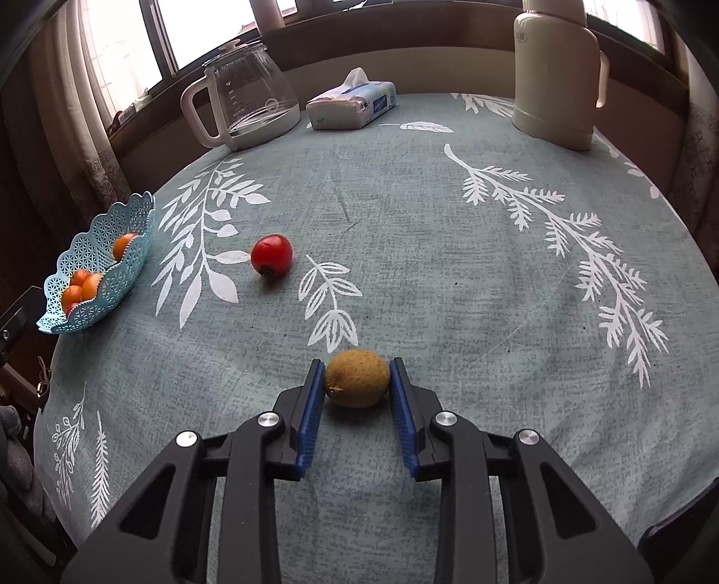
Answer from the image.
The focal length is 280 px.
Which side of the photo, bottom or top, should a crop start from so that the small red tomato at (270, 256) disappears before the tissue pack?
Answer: bottom
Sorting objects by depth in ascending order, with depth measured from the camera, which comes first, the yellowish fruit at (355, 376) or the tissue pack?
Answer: the yellowish fruit
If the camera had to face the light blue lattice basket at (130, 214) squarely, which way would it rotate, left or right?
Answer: left
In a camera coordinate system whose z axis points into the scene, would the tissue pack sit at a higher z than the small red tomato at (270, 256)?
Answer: yes
